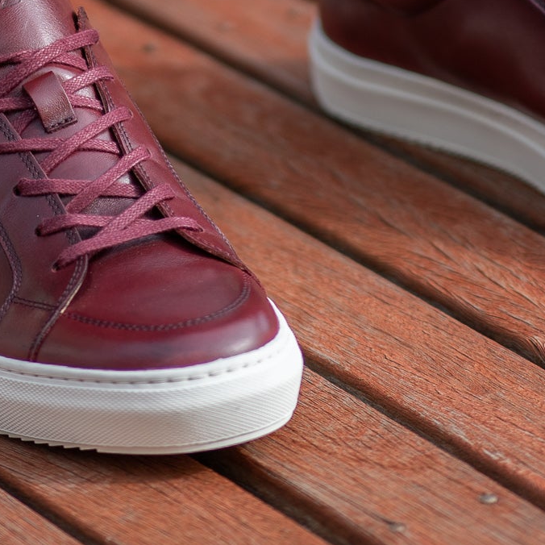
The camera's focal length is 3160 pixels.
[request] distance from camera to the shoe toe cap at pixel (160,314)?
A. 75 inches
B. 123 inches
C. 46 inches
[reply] C
